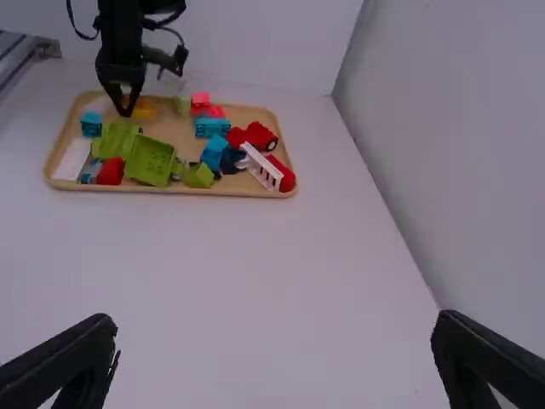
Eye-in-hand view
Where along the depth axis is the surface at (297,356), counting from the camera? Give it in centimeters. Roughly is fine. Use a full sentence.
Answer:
The camera is separated from the surface at (297,356) by 37 centimeters.
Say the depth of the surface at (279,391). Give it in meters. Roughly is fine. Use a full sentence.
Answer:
The surface at (279,391) appears at a camera distance of 0.34 meters.
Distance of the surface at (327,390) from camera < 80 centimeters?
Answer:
Yep
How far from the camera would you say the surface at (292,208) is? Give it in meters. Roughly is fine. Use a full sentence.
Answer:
From where the picture was taken, the surface at (292,208) is about 0.54 meters away.
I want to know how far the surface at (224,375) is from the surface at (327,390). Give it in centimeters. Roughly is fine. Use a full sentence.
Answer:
In the real scene, the surface at (224,375) and the surface at (327,390) are separated by 11 centimeters, point to point.
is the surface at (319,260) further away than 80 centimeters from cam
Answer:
Nope
